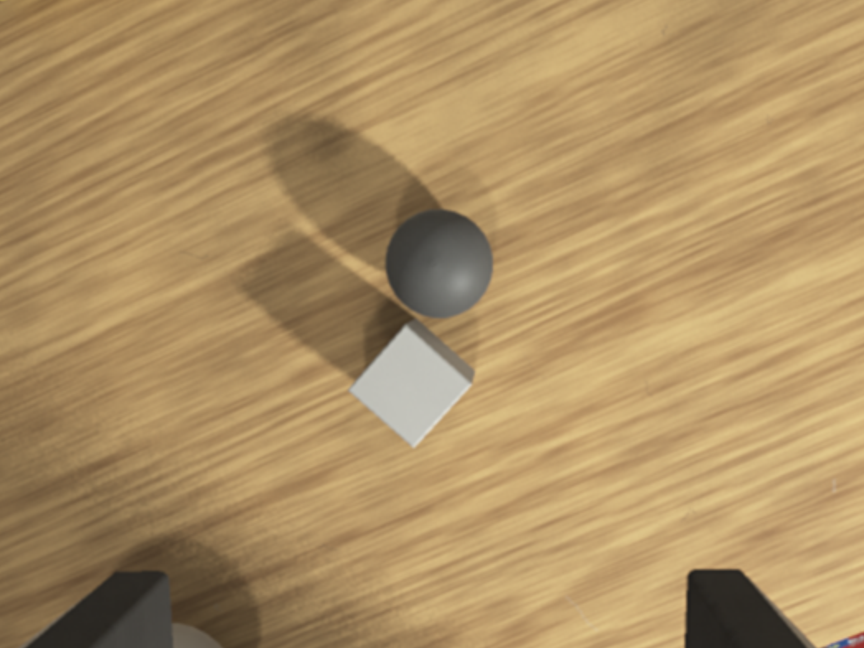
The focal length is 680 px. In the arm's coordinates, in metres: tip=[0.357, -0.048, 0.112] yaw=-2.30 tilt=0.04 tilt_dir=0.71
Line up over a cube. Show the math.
Cube: pixel (413, 381)
Where the gripper would land: (469, 429)
Error right in the picture: about -0.018 m
Error up in the picture: about 0.025 m
Picture right, in the arm's axes = (cos(yaw), sin(yaw)) = (cos(-2.30), sin(-2.30)) = (-0.666, -0.746)
Picture up, in the arm's axes = (-sin(yaw), cos(yaw)) = (0.746, -0.666)
Move = error right * picture right + error up * picture up = -0.018 * (-0.666, -0.746) + 0.025 * (0.746, -0.666) = (0.031, -0.003) m
Target = tip + move = (0.357, -0.048) + (0.031, -0.003) = (0.388, -0.051) m
Distance to move = sqrt(0.031^2 + (-0.003)^2) = 0.031 m
Already lined up (within 0.02 m)? 0.031 >= 0.02, so no
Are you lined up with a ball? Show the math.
Ball: pixel (439, 262)
Where the gripper would land: (469, 429)
Error right in the picture: about -0.008 m
Error up in the picture: about 0.067 m
Picture right, in the arm's axes = (cos(yaw), sin(yaw)) = (cos(-2.30), sin(-2.30)) = (-0.666, -0.746)
Picture up, in the arm's axes = (-sin(yaw), cos(yaw)) = (0.746, -0.666)
Move = error right * picture right + error up * picture up = -0.008 * (-0.666, -0.746) + 0.067 * (0.746, -0.666) = (0.055, -0.039) m
Target = tip + move = (0.357, -0.048) + (0.055, -0.039) = (0.412, -0.087) m
Distance to move = sqrt(0.055^2 + (-0.039)^2) = 0.067 m
Lined up (within 0.02 m)? 0.067 >= 0.02, so no
